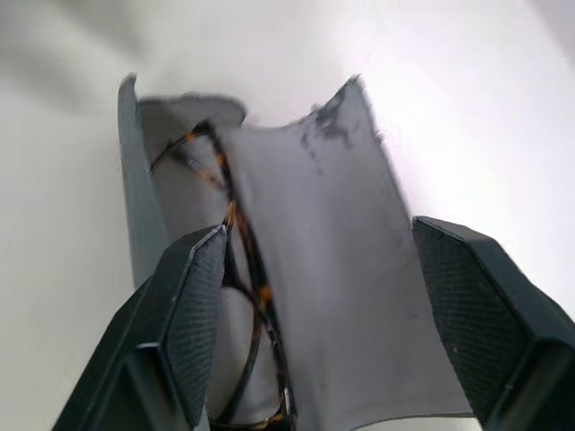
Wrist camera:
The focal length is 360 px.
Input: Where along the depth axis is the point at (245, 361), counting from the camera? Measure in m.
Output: 0.148 meters
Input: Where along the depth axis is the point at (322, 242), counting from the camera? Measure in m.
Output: 0.177 meters
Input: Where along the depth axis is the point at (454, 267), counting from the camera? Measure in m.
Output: 0.078 meters
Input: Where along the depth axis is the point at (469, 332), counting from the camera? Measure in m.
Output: 0.072 meters
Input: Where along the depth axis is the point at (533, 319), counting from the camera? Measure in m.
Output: 0.058 meters
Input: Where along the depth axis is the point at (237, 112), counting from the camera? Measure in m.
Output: 0.193 meters
